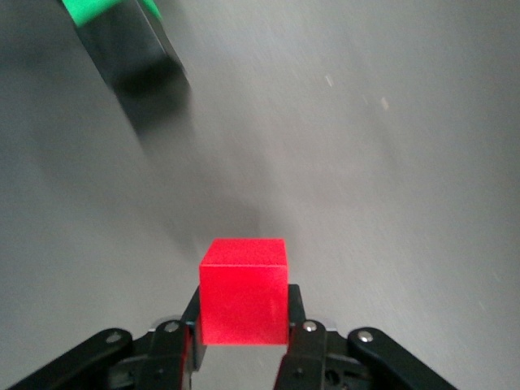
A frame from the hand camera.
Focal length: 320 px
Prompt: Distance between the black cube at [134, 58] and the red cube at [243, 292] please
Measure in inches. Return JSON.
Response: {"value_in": 4.5}

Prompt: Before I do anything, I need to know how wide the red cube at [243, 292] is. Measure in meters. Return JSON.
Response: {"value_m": 0.036}

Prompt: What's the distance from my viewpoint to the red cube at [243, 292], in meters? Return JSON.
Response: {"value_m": 0.125}

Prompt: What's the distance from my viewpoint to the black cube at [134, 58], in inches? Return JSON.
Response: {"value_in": 5.6}

